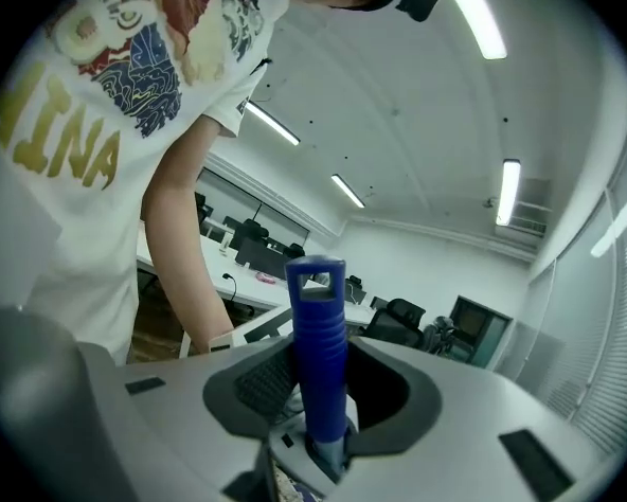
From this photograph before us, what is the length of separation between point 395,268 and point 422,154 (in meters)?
2.60

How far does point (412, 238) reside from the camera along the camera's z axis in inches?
142.26

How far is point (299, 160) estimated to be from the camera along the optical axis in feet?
13.66

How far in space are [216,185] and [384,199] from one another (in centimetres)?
433.0

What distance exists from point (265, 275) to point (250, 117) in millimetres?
4165

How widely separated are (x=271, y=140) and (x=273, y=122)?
122.6 centimetres

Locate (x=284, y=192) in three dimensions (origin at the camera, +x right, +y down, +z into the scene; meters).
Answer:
(-0.812, -1.629, 4.271)

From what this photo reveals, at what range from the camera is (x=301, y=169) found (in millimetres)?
4283

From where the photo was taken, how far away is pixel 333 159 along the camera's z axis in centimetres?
358.8

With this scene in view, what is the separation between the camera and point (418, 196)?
3.12 meters

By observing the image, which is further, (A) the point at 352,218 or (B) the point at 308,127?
(A) the point at 352,218

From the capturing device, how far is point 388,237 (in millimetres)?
4115

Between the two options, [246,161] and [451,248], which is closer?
[451,248]

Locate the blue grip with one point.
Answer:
(319,338)

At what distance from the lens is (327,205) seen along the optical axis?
4991 millimetres

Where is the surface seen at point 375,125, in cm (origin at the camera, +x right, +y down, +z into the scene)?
(103.6, -218.5, 224.8)

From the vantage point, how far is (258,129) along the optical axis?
11.346ft

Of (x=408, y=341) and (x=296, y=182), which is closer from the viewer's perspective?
(x=408, y=341)
